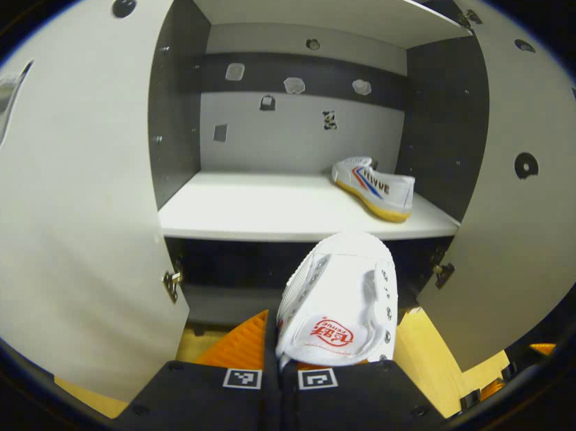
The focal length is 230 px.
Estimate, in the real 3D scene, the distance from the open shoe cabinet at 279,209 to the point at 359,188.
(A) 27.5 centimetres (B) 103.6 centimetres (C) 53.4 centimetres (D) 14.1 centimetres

D

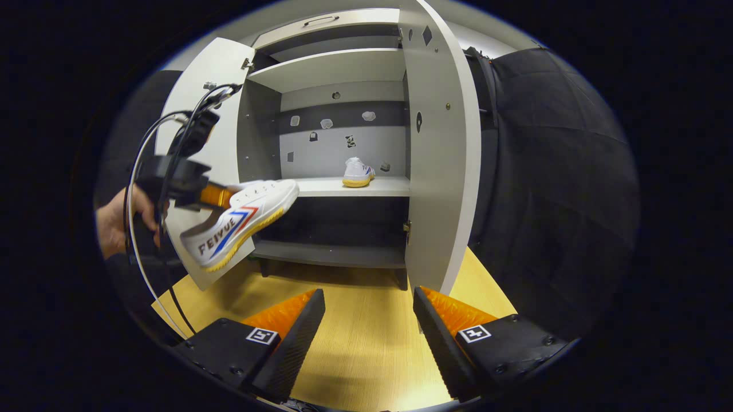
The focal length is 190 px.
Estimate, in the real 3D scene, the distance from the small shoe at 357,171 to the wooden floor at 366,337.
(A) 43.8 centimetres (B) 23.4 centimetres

A

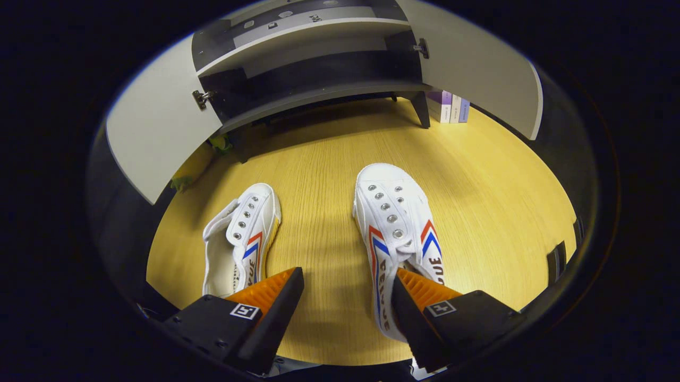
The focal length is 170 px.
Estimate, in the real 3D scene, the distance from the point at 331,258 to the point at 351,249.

2.9 centimetres

